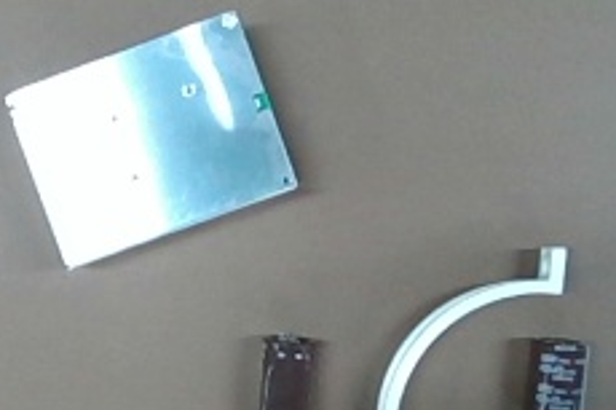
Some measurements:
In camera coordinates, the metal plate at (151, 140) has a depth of 549 mm.
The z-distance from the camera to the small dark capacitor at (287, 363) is 565 mm.
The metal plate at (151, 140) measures 130 mm across.
